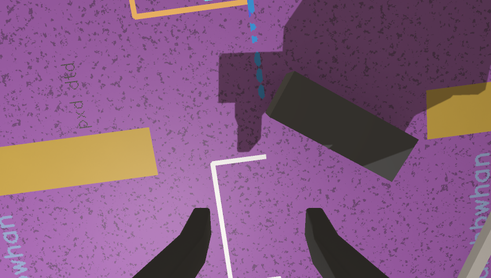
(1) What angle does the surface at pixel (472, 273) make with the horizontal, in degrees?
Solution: 1
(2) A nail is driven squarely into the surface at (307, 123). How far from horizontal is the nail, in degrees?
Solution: 90
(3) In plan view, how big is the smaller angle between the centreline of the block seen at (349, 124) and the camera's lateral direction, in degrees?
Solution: 28
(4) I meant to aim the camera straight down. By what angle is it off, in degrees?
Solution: 10
